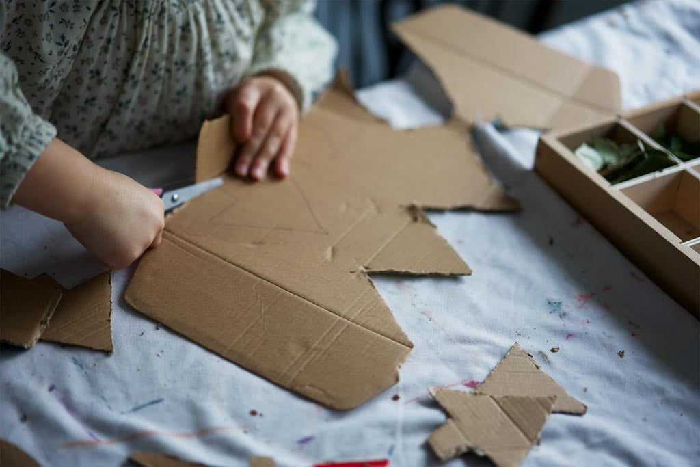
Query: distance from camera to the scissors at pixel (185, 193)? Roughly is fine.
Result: around 78 centimeters
